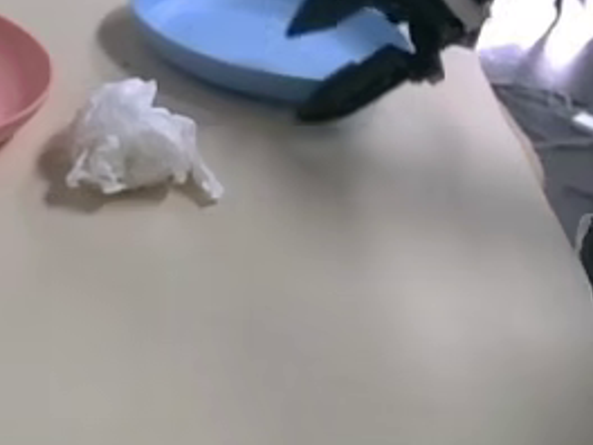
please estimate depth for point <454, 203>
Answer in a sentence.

I'd estimate 482 millimetres.

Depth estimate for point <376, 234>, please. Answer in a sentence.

I'd say 435 millimetres.

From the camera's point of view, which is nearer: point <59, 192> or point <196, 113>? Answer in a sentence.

Point <59, 192> is closer to the camera.

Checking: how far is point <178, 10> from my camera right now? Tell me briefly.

About 624 millimetres.

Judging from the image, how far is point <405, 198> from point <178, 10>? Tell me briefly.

About 248 millimetres apart.

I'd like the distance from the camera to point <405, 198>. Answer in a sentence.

It's roughly 475 millimetres from the lens.

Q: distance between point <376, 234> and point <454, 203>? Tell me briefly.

67 millimetres

